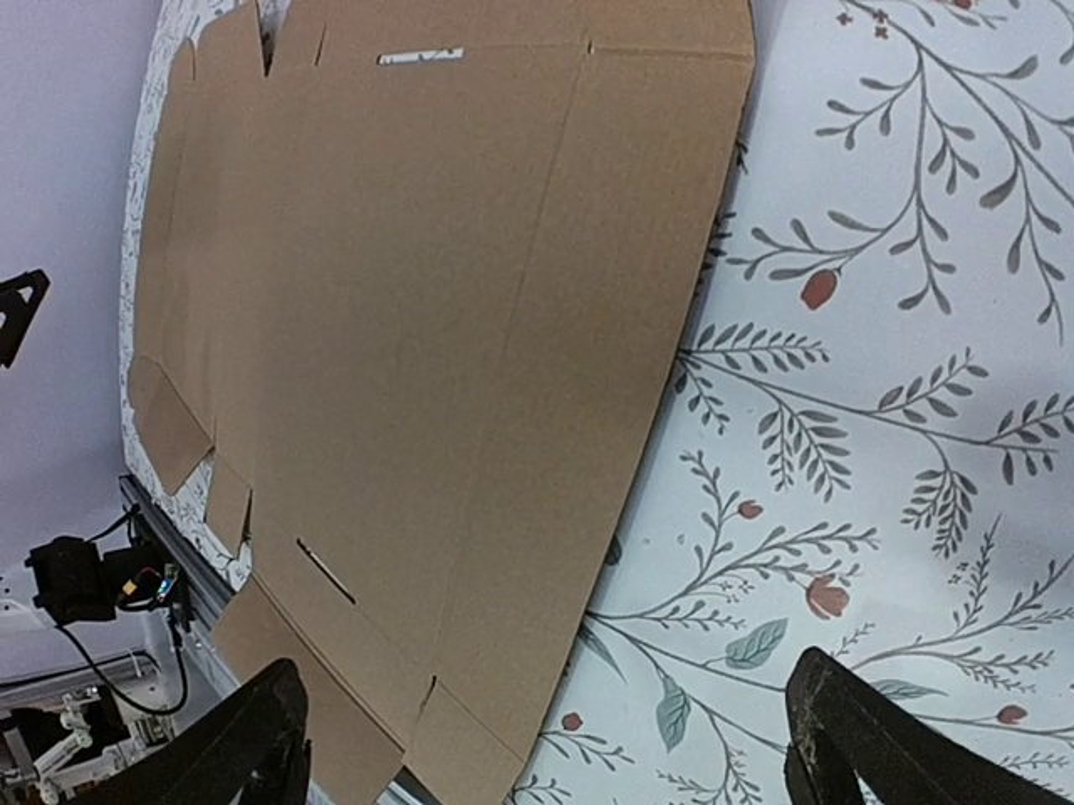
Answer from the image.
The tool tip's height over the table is 7.6 centimetres.
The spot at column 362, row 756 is 1.5 centimetres above the table.
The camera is 14.6 centimetres above the table.
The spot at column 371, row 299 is 0.0 centimetres above the table.
